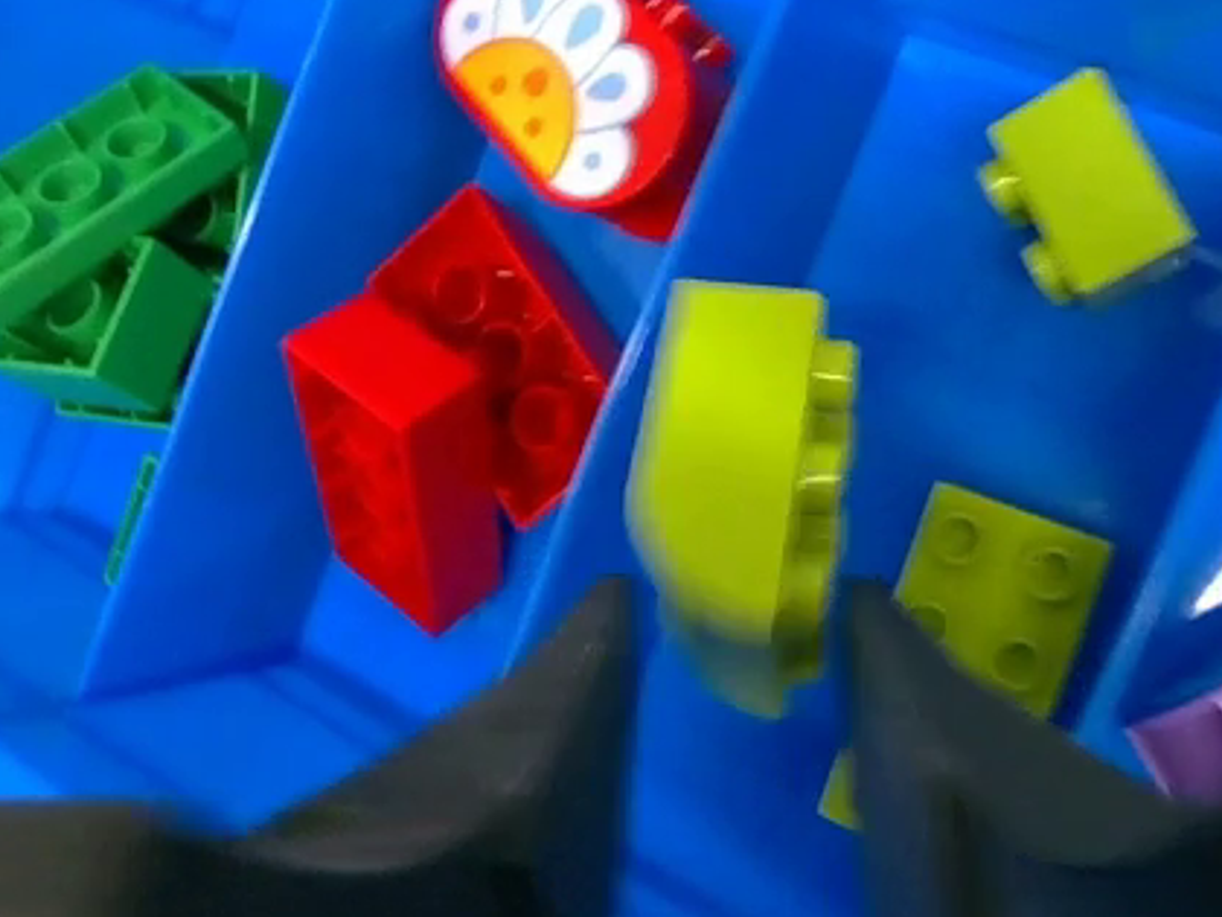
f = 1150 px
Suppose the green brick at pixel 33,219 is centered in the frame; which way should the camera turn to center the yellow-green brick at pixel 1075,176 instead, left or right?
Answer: Right
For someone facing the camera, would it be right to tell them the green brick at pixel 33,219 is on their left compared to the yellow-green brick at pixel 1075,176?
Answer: No
